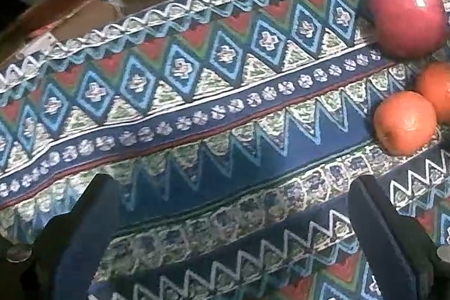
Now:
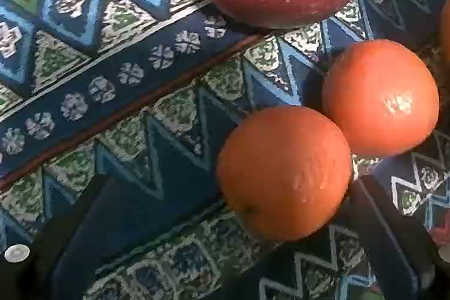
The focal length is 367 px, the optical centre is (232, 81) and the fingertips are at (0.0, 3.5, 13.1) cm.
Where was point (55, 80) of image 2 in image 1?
[258, 80]
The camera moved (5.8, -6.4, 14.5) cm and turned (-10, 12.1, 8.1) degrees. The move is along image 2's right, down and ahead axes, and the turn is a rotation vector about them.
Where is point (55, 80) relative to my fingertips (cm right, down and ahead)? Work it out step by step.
In image 1: (258, 80)
Lens distortion: too large to triangulate
Depth ≈ 14.0 cm
Right of the camera ≈ -7.4 cm
Down from the camera ≈ 0.0 cm
From the fingertips = (right, down, depth) − fingertips = (-7.4, 0.0, 14.0) − (0.0, 3.5, 13.1) = (-7.4, -3.5, 0.9) cm
Between the fingers? no
